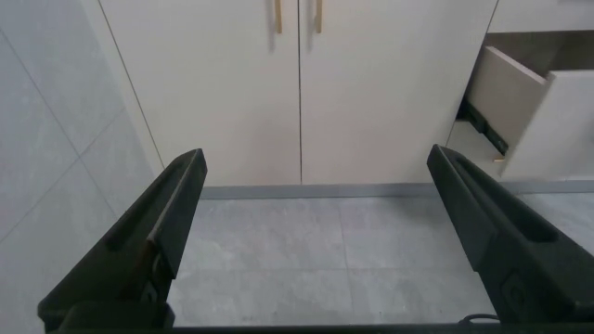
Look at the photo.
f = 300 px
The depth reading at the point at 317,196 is 106 centimeters.
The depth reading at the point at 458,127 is 82 centimeters.
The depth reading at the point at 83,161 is 61 centimeters.
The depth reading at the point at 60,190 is 55 centimeters.
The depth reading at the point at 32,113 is 49 centimeters.
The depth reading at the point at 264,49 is 68 centimeters.
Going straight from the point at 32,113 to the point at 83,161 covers 14 centimeters.
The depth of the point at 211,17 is 63 centimeters.
